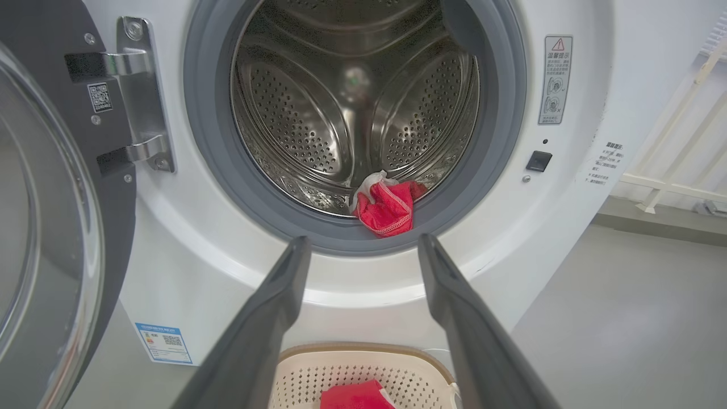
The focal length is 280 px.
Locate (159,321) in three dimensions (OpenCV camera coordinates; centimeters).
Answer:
(-29.3, 18.0, 39.4)

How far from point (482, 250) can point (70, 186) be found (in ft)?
1.25

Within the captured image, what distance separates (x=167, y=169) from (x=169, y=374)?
1.278ft

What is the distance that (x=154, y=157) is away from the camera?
0.28 m

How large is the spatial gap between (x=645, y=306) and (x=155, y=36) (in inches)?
50.91

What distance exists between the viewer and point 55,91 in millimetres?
166

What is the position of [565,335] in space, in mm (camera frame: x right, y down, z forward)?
(504, 342, 672)

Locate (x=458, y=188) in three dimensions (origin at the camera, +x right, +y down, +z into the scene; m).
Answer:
(0.112, -0.010, 0.325)

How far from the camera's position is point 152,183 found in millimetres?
293

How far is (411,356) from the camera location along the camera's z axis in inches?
16.47

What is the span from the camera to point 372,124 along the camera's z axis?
2.016ft

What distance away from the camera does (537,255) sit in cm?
34.4

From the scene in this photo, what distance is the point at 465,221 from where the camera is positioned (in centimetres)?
33.9

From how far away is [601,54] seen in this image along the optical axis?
9.23 inches

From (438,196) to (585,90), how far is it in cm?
17.8

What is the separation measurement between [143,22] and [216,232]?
0.22 meters

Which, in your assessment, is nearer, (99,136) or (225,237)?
(99,136)

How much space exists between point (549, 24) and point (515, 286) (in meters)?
0.31

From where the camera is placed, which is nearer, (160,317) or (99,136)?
(99,136)

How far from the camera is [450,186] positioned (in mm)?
337

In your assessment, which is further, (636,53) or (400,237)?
(400,237)
